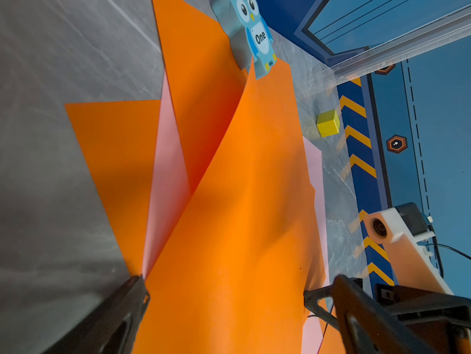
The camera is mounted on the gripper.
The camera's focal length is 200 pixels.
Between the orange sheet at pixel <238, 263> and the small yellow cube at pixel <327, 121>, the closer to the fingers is the orange sheet.
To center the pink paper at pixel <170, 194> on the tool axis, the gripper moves 0.041 metres left and 0.025 metres up.
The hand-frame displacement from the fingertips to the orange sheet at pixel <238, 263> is 0.001 metres left, 0.036 metres down and 0.043 metres forward.
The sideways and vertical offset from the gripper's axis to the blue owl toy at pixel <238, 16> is 0.001 metres left and 0.123 metres up.
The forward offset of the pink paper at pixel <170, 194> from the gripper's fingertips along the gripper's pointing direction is 0.036 metres.
